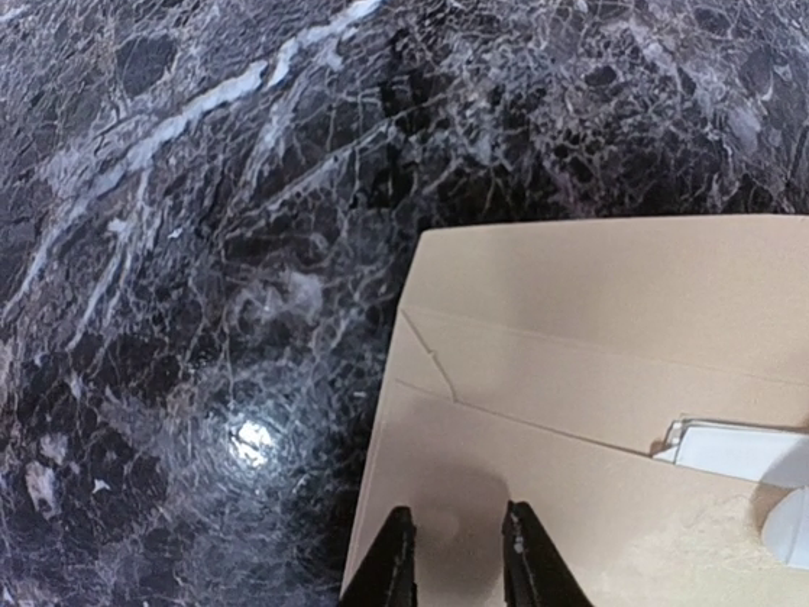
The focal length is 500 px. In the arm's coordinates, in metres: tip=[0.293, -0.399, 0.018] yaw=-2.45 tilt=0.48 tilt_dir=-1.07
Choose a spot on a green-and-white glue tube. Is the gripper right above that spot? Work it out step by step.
Green-and-white glue tube: pixel (805, 538)
Going straight down, the gripper lands at: (460, 516)
Gap right in the picture: about 0.082 m
Gap up in the picture: about -0.014 m
Picture right, in the arm's axes = (cos(yaw), sin(yaw)) = (cos(-2.45), sin(-2.45)) = (-0.770, -0.638)
Picture up, in the arm's axes = (-sin(yaw), cos(yaw)) = (0.638, -0.770)
Move = gap right * picture right + gap up * picture up = 0.082 * (-0.770, -0.638) + (-0.014) * (0.638, -0.770) = (-0.072, -0.042) m
Goal = tip + move = (0.293, -0.399) + (-0.072, -0.042) = (0.221, -0.441) m
Distance to move = sqrt((-0.072)^2 + (-0.042)^2) = 0.083 m
Lined up (within 0.02 m)? 0.083 >= 0.02, so no
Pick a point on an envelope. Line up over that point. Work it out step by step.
Envelope: pixel (555, 345)
Going straight down, the gripper lands at: (460, 516)
Gap right in the picture: about 0.020 m
Gap up in the picture: about 0.037 m
Picture right, in the arm's axes = (cos(yaw), sin(yaw)) = (cos(-2.45), sin(-2.45)) = (-0.770, -0.638)
Picture up, in the arm's axes = (-sin(yaw), cos(yaw)) = (0.638, -0.770)
Move = gap right * picture right + gap up * picture up = 0.020 * (-0.770, -0.638) + 0.037 * (0.638, -0.770) = (0.008, -0.041) m
Goal = tip + move = (0.293, -0.399) + (0.008, -0.041) = (0.301, -0.440) m
Distance to move = sqrt(0.008^2 + (-0.041)^2) = 0.042 m
Lined up before moving (within 0.02 m)? 0.042 >= 0.02, so no
